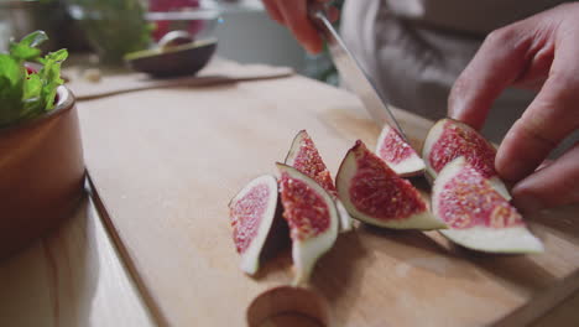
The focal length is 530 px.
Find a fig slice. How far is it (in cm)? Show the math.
Location: (307, 219)
Endpoints: (300, 171), (307, 281)
Apparent size = √((307 − 300)² + (281 − 171)²) = 110 px
Physical size ≈ 4.2 cm
Depth = focal length × physical size / apparent size = 530 × 4.2 / 110 = 20.2 cm
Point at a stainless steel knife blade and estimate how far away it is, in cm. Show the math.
Location: (353, 71)
Endpoints: (309, 6), (406, 140)
Apparent size = √((406 − 309)² + (140 − 6)²) = 165 px
Physical size ≈ 10.1 cm
Depth = focal length × physical size / apparent size = 530 × 10.1 / 165 = 32.4 cm
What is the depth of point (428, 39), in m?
0.391
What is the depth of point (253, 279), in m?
0.201
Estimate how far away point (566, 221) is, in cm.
23.1
